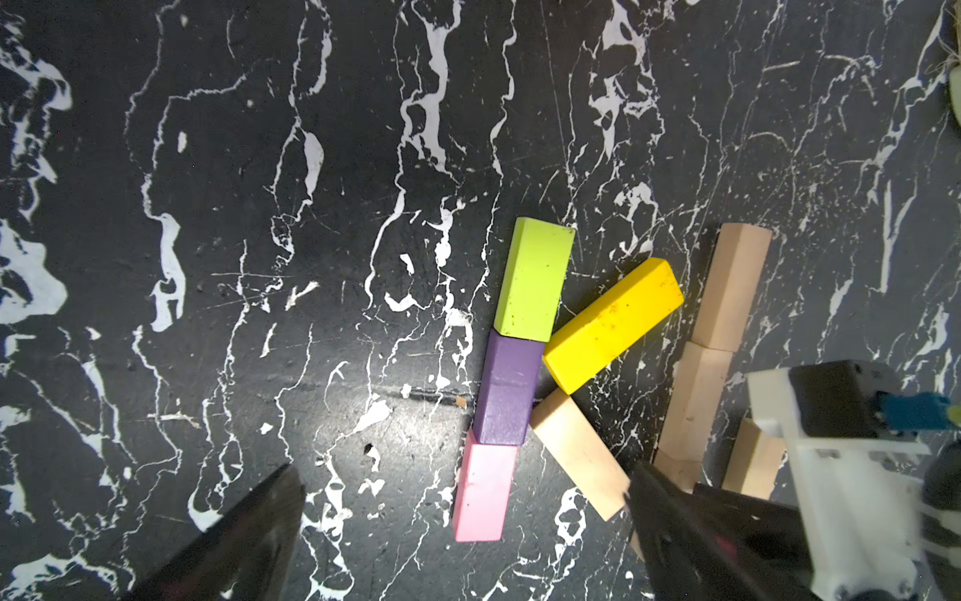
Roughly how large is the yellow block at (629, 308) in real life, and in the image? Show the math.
Physical span ~ 9.1 cm
Opposite edges: (551, 373), (673, 274)
Apparent span = sqrt((673 - 551)**2 + (373 - 274)**2) = 157 px
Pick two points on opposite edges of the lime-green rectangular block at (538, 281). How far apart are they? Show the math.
Physical span ~ 3.2 cm
Opposite edges: (505, 274), (561, 286)
Apparent span = sqrt((561 - 505)**2 + (286 - 274)**2) = 57 px
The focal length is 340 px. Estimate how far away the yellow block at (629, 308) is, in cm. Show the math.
Distance from the camera = focal length * physical span / apparent span = 340 * 9.1 / 157 = 19.7 cm
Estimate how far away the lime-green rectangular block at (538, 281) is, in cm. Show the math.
Distance from the camera = focal length * physical span / apparent span = 340 * 3.2 / 57 = 19.1 cm
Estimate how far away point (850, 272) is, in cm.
25.0
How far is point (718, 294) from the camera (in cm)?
21.4
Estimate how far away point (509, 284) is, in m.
0.18
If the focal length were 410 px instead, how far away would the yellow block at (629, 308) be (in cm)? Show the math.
Distance from the camera = focal length * physical span / apparent span = 410 * 9.1 / 157 = 23.8 cm
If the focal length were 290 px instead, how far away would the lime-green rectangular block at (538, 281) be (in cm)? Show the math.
Distance from the camera = focal length * physical span / apparent span = 290 * 3.2 / 57 = 16.3 cm
